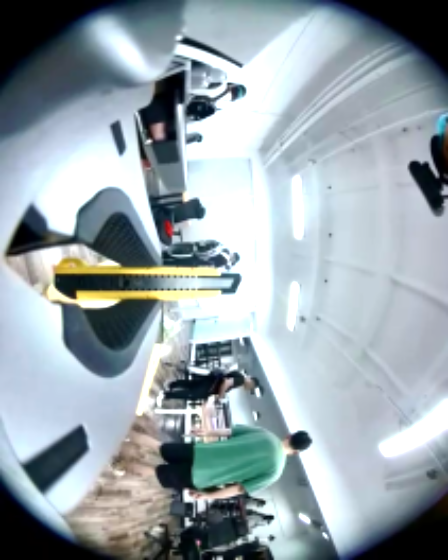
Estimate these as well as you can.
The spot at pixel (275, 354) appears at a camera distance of 3.66 m.
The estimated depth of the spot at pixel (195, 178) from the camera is 2.73 m.
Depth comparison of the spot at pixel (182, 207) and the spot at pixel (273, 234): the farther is the spot at pixel (273, 234).
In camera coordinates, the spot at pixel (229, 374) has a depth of 1.79 m.
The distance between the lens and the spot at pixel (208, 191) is 2.89 m.
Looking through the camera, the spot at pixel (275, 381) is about 2.85 m away.
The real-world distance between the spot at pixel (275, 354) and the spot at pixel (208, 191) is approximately 4.96 m.
